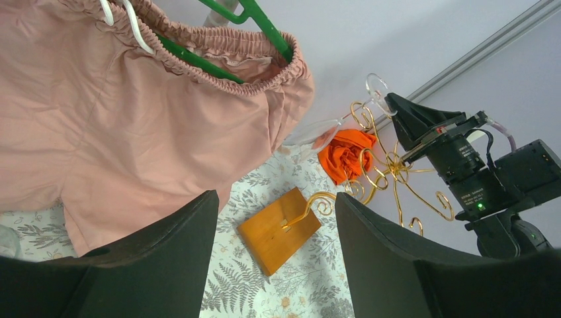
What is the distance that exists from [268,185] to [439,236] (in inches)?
18.79

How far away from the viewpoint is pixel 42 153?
1.164 feet

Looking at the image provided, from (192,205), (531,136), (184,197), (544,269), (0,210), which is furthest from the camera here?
(531,136)

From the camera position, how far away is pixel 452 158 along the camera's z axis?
0.388m

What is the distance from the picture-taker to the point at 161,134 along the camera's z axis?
14.45 inches

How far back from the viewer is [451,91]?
76.5cm

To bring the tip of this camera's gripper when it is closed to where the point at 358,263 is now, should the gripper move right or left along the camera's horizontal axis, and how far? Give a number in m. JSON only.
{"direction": "right", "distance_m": 0.031}

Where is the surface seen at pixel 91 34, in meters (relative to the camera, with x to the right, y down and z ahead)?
(-0.170, -0.114, 0.251)

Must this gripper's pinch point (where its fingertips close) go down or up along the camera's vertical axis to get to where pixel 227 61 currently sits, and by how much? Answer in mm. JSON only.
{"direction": "up", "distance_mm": 127}

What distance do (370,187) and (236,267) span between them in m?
0.563

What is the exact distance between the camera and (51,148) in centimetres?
35.8

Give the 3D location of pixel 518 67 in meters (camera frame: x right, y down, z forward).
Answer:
(0.554, -0.222, 0.659)

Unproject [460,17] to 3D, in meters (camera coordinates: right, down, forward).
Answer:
(0.393, -0.317, 0.618)

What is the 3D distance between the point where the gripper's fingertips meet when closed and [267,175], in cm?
58.5

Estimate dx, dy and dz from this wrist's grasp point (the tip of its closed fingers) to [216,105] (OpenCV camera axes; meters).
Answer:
(-0.071, -0.083, 0.170)

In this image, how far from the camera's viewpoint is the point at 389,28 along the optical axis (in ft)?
1.957

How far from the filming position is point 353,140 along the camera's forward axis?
91.1cm

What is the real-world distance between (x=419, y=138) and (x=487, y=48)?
1.639 feet

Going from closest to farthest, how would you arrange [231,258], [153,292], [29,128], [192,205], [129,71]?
[153,292] < [192,205] < [129,71] < [29,128] < [231,258]

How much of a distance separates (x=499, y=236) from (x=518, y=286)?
39.1cm

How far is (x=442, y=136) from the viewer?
38.2 cm

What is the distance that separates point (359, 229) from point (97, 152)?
387 millimetres

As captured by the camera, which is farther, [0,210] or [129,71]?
[0,210]

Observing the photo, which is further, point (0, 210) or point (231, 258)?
point (231, 258)

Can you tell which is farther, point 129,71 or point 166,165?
point 166,165

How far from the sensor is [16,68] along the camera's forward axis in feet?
0.917

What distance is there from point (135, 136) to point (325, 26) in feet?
1.348
